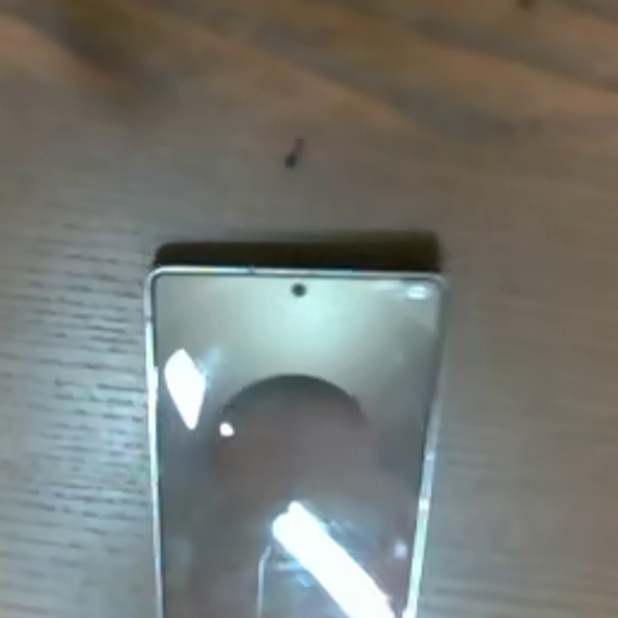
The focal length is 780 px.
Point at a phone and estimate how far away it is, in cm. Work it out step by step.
Position in the image: (293, 353)
Opposite edges: (153, 504), (423, 511)
Apparent size = √((423 − 153)² + (511 − 504)²) = 270 px
Real size ≈ 7.8 cm
Depth = focal length × real size / apparent size = 780 × 7.8 / 270 = 22.5 cm
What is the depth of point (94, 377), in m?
0.217
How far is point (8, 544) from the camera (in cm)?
23.7
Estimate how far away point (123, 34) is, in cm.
18.4
